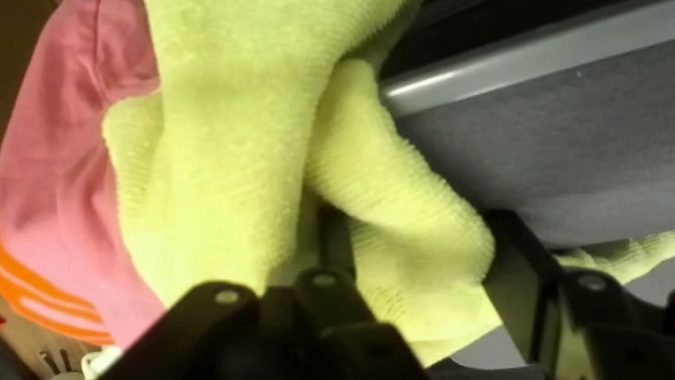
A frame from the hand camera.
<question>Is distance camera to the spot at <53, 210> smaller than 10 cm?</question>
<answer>No</answer>
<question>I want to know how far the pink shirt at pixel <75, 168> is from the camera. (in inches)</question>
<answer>About 8.4 in</answer>
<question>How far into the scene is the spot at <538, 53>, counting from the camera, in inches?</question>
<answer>About 5.7 in</answer>
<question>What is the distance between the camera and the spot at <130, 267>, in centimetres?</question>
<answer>About 19.2 cm</answer>
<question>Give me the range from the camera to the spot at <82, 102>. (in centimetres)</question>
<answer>About 24.9 cm</answer>
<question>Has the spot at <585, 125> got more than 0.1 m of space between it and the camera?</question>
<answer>Yes</answer>
